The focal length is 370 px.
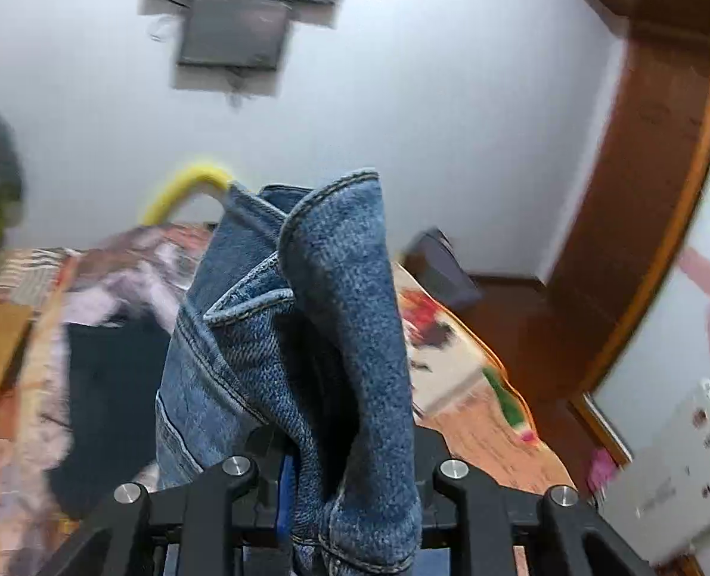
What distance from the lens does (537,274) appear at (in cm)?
235.4

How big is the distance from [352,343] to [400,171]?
1.69 m

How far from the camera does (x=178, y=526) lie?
0.06 meters

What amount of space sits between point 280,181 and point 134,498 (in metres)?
1.54

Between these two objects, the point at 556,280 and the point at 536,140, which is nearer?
the point at 536,140

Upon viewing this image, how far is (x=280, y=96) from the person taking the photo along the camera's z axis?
129.3 cm

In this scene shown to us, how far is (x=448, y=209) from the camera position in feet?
6.08

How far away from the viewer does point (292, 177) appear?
1504 millimetres

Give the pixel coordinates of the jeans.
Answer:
[311, 304]

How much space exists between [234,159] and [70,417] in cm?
122.8

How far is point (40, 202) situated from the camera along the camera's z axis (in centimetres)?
111.0

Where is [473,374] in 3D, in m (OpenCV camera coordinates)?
(0.204, 0.146, 0.592)

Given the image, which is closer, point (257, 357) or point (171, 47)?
point (257, 357)

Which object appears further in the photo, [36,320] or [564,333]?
[564,333]

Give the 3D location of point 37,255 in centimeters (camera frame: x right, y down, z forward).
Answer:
(-86.9, -10.4, 72.3)

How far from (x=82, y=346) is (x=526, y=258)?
7.912 ft

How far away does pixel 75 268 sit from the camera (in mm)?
615

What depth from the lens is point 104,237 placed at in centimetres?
132.3
